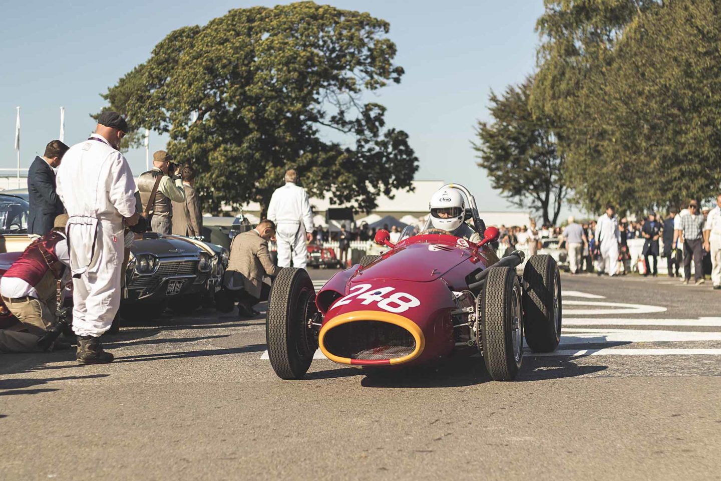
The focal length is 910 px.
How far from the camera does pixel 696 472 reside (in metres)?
3.99

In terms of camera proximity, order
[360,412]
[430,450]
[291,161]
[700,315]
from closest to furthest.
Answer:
1. [430,450]
2. [360,412]
3. [700,315]
4. [291,161]

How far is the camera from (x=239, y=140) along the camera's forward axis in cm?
3878

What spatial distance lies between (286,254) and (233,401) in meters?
8.03

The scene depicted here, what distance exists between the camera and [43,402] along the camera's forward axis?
18.7 feet

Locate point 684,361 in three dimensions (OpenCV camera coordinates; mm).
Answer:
(2604, 969, 7301)

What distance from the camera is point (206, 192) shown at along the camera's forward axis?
128 ft

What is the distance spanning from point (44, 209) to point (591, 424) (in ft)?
21.4

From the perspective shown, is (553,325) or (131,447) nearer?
(131,447)

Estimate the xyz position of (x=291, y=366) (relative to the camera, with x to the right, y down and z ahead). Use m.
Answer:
(-0.48, 0.87, 6.28)

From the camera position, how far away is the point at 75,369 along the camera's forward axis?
707cm

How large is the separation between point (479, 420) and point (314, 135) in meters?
35.0

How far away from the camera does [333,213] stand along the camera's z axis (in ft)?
135

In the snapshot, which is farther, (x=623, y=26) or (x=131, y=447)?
(x=623, y=26)

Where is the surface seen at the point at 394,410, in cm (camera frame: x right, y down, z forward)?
(20, 100, 537)

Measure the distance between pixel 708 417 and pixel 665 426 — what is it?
405 millimetres

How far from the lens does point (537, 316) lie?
7.55 metres

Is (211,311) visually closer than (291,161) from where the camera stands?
Yes

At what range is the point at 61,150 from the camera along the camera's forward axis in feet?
31.4

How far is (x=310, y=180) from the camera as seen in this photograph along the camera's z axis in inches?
1501

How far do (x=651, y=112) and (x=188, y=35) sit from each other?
23.0m

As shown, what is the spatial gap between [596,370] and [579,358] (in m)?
0.64

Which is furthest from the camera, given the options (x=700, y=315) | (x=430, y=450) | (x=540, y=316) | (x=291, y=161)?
(x=291, y=161)
